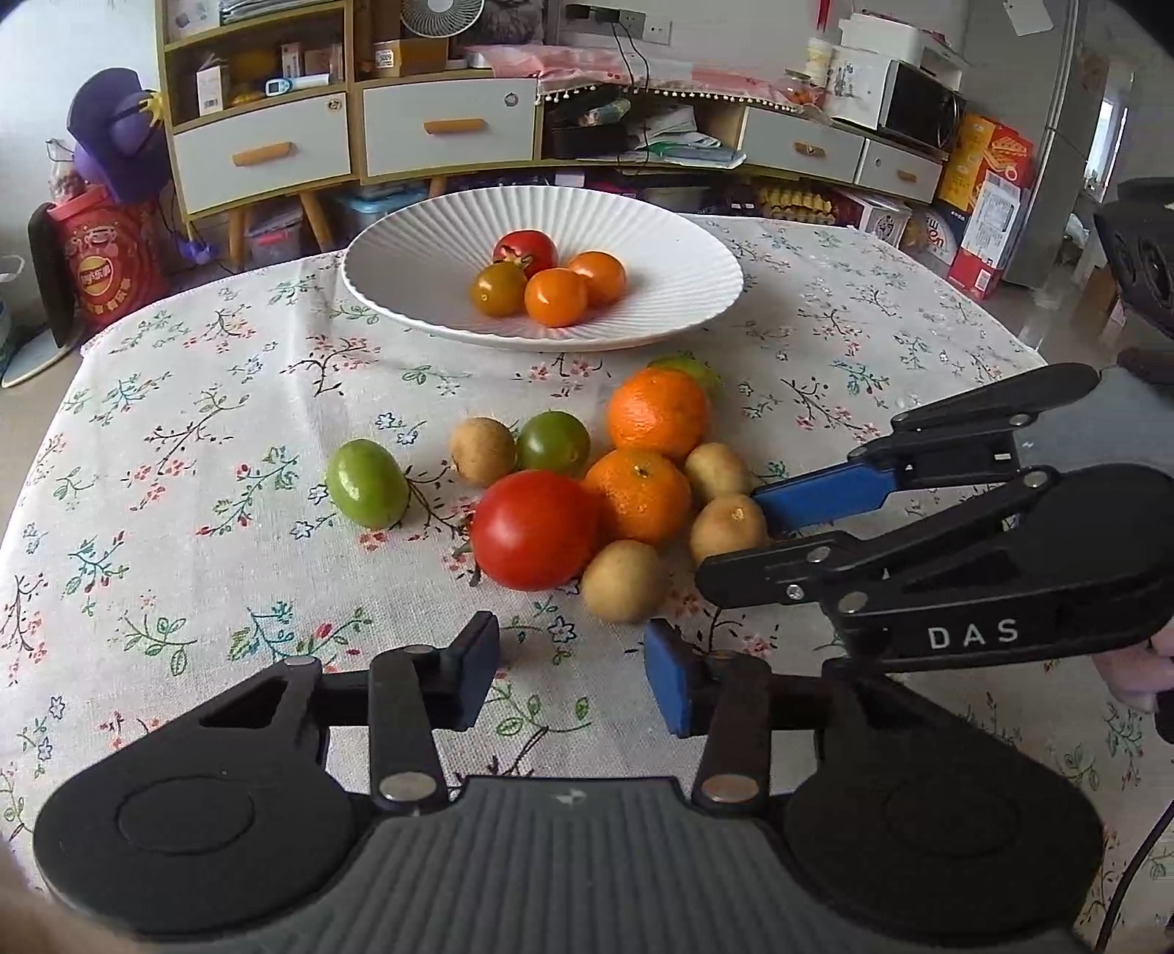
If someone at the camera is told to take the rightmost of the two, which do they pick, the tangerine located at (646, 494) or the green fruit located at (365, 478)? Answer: The tangerine.
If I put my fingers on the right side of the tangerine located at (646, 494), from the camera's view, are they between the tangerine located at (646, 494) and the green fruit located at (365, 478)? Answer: No.
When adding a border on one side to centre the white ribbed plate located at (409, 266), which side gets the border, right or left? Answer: Left.
